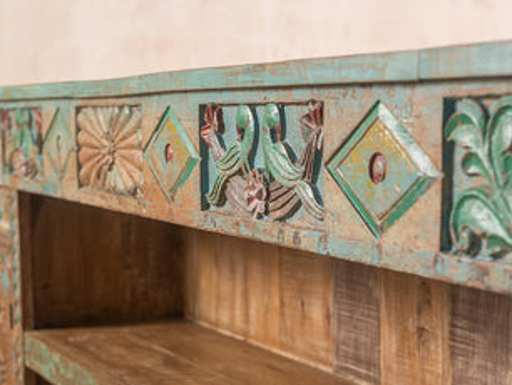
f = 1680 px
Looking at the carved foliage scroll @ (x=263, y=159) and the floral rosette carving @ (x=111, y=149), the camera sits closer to the carved foliage scroll.
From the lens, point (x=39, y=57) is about 334 centimeters away.
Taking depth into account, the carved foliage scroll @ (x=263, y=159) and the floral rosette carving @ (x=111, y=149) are 51 centimeters apart.
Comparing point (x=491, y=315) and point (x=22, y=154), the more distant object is point (x=22, y=154).
